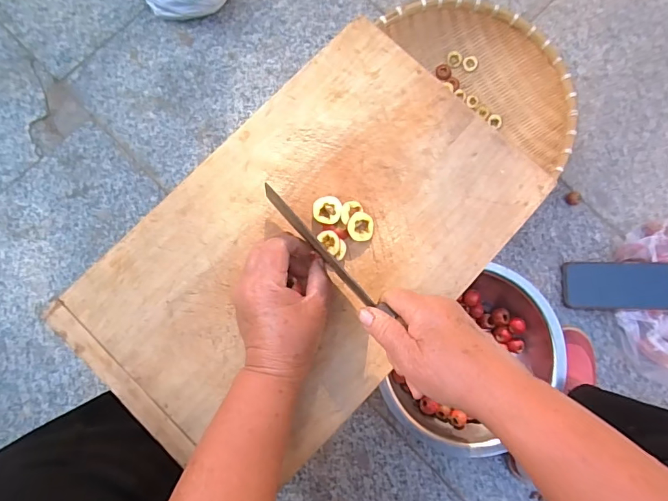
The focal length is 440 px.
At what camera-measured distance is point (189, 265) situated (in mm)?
438

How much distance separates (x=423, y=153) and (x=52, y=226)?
0.64 metres

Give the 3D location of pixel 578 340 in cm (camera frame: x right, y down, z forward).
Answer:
(38.5, 14.2, 70.4)

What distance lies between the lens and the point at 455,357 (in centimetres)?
31.0

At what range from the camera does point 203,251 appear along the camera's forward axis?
44.2cm

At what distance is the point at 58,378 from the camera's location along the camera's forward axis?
0.71m

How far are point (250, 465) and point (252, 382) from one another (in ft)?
0.21

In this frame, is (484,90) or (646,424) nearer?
(646,424)

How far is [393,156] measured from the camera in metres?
0.46

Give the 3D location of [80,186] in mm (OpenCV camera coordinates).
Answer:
(-442, -111, 756)

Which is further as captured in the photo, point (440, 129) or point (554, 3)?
point (554, 3)

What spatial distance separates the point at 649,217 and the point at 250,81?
0.74 meters

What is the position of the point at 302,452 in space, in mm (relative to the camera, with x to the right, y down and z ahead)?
(-30, 193, 420)

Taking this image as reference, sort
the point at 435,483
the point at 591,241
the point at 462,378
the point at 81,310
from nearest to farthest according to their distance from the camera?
the point at 462,378, the point at 81,310, the point at 435,483, the point at 591,241

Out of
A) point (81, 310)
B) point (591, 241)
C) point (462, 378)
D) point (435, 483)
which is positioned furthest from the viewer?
point (591, 241)

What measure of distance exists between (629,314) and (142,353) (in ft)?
2.38

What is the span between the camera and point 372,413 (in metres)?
0.71

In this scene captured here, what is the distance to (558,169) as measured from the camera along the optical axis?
0.68m

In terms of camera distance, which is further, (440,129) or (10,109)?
(10,109)

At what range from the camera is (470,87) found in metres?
0.79

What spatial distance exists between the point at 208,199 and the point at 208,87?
1.394ft

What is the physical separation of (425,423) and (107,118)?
73.9 centimetres

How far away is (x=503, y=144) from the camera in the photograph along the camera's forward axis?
46.7 centimetres
